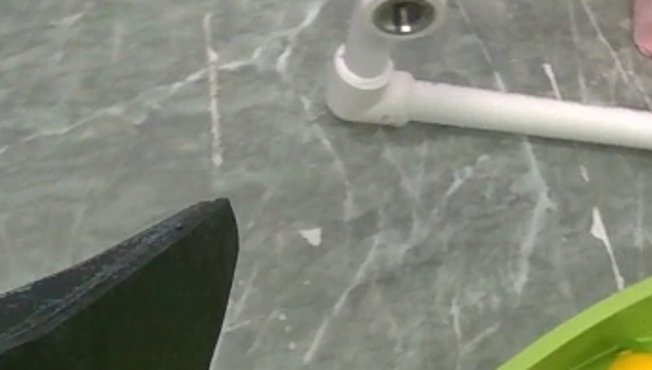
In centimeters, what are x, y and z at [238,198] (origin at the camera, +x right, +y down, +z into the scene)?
(-4.5, 0.6, 45.9)

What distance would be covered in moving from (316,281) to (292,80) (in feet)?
0.422

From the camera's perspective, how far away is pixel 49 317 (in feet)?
0.321

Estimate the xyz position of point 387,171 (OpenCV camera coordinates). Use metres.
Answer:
(0.038, -0.008, 0.479)

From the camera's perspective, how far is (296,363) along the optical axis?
422 mm

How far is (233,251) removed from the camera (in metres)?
0.159

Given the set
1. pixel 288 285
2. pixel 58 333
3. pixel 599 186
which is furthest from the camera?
pixel 599 186

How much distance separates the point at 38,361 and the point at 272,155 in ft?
1.258

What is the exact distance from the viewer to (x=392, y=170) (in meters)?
0.480

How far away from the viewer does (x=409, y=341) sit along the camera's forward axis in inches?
17.11

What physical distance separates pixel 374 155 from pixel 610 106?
6.17 inches

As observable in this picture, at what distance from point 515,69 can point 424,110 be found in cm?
9.3

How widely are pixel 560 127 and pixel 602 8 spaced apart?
5.45 inches

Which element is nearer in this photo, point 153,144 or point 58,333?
point 58,333

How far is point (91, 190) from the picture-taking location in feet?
1.471

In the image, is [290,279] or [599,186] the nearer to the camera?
[290,279]

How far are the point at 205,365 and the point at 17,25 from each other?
39.3 centimetres

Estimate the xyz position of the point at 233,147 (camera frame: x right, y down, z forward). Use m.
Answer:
(-0.050, -0.022, 0.471)

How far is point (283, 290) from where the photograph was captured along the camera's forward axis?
1.436 feet

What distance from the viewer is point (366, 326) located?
0.436m

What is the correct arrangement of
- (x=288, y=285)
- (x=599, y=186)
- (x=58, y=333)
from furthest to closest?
(x=599, y=186) > (x=288, y=285) > (x=58, y=333)

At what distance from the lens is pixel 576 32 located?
0.552 metres

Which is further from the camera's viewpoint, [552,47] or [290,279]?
[552,47]
